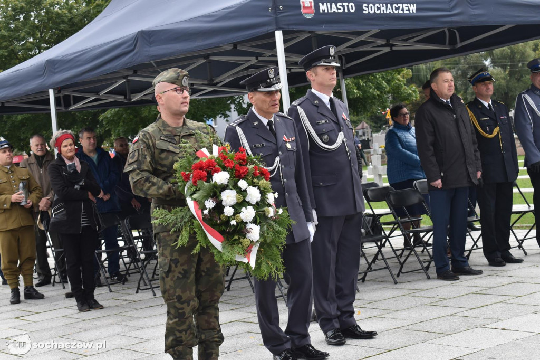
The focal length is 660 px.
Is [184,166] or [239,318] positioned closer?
[184,166]

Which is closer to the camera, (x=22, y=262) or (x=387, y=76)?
(x=22, y=262)

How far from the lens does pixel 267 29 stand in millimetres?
5852

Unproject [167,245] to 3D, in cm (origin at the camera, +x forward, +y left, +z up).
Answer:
(411, 63, -41)

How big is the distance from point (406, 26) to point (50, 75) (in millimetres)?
4062

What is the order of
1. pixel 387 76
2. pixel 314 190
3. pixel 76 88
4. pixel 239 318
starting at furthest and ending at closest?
1. pixel 387 76
2. pixel 76 88
3. pixel 239 318
4. pixel 314 190

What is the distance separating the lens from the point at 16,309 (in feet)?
26.2

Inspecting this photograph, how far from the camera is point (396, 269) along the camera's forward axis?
827 cm

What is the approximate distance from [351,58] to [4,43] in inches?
591

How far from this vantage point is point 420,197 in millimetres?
8000

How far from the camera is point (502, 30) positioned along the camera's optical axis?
8938 millimetres

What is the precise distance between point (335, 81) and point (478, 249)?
4738mm

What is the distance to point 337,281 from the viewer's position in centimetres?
529

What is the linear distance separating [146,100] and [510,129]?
6.76m

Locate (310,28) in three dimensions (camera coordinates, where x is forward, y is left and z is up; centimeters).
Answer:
(596, -37, 136)

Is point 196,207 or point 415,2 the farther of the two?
point 415,2

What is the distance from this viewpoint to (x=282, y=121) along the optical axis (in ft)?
16.0

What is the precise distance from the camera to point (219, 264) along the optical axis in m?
4.21

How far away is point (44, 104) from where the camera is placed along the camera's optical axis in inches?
445

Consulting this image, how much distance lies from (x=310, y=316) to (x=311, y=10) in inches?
110

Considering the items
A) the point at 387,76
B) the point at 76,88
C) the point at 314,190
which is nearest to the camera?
the point at 314,190

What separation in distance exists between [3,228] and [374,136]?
199ft

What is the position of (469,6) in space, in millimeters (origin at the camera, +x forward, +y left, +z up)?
(6828, -2057, 1795)
